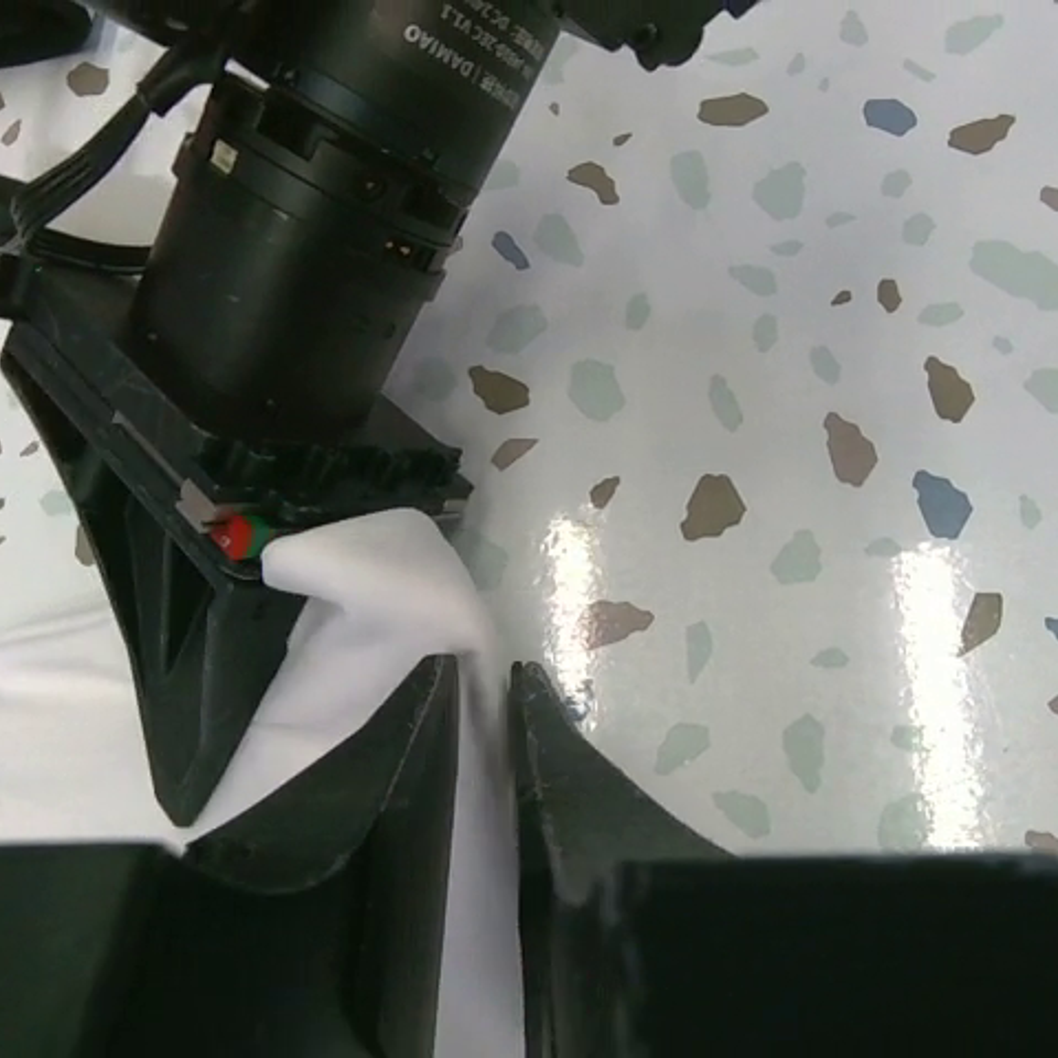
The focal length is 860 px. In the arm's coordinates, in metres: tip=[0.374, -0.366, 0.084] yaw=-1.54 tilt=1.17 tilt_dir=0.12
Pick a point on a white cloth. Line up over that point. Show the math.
White cloth: at (9, 743)
Spot straight below the gripper: (553, 722)
Error right in the picture ≈ -0.145 m
Error up in the picture ≈ -0.006 m
Picture right, in the arm's axes = (cos(yaw), sin(yaw)) = (cos(-1.54), sin(-1.54)) = (0.031, -1.000)
Picture up, in the arm's axes = (-sin(yaw), cos(yaw)) = (1.000, 0.031)
Move = error right × picture right + error up × picture up = -0.145 × (0.031, -1.000) + (-0.006) × (1.000, 0.031) = (-0.010, 0.145) m
New position = tip + move = (0.374, -0.366) + (-0.010, 0.145) = (0.364, -0.221) m
Distance to move = √((-0.010)² + 0.145²) = 0.145 m
Lined up already (within 0.02 m)? 0.145 ≥ 0.02, so no
